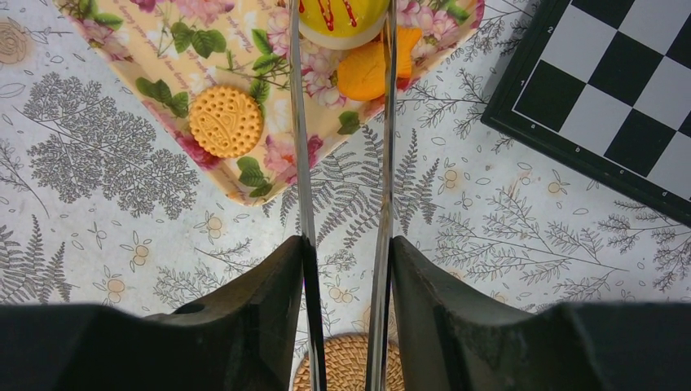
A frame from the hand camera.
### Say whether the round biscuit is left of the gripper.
yes

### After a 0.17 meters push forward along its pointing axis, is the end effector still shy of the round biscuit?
no

